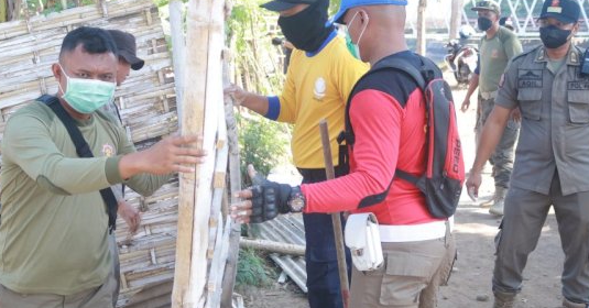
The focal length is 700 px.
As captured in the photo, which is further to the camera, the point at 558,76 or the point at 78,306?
the point at 558,76

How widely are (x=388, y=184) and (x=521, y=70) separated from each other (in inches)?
106

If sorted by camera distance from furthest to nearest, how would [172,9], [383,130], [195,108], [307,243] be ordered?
[172,9] → [307,243] → [383,130] → [195,108]

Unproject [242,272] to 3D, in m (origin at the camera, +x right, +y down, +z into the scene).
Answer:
(-0.43, 0.98, 5.85)

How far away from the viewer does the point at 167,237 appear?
4759 millimetres

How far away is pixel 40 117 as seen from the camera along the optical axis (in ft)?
8.95

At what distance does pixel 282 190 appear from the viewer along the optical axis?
8.25 feet

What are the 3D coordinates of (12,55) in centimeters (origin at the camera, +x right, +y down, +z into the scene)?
(-182, -64, 449)

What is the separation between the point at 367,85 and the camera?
2.72 meters

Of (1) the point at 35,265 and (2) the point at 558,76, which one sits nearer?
(1) the point at 35,265

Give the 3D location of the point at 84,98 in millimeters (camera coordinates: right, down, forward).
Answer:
(-860, -227, 2853)

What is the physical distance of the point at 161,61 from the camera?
4.73 metres

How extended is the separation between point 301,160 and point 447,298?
260 cm

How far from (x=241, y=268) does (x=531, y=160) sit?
2470 millimetres

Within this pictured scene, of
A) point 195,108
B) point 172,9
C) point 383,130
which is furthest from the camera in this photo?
point 172,9

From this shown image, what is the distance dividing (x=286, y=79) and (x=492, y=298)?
118 inches

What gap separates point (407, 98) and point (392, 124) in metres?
0.14

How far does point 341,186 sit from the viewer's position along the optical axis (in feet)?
8.51

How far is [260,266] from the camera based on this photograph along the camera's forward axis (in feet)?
19.8

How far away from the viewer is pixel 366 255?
2.81m

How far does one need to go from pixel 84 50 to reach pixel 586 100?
11.0ft

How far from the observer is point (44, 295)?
285cm
